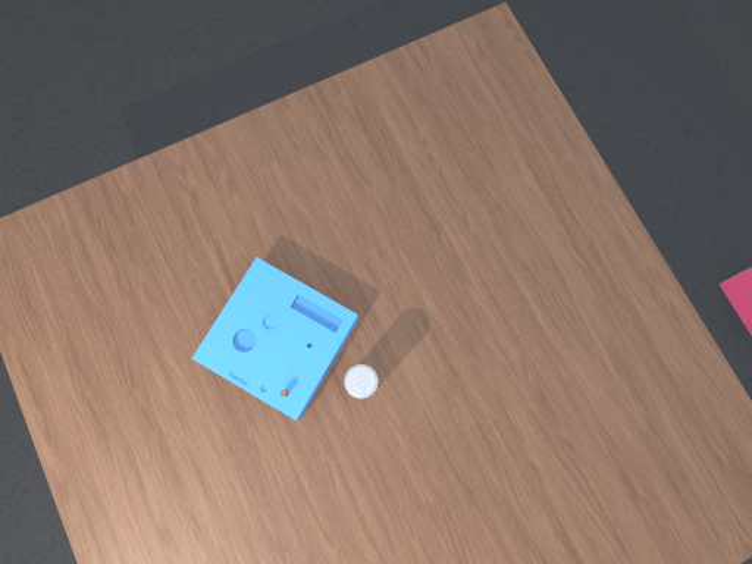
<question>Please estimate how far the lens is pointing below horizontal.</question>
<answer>78°.</answer>
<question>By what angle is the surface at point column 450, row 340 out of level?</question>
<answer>0°.</answer>
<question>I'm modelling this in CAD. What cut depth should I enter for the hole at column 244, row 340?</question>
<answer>1cm.</answer>
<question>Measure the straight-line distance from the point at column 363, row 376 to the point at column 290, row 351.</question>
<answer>15cm.</answer>
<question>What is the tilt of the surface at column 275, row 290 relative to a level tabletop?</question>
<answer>0°.</answer>
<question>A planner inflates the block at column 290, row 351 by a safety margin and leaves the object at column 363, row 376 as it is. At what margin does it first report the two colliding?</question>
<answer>4cm.</answer>
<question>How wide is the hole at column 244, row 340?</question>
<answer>4cm.</answer>
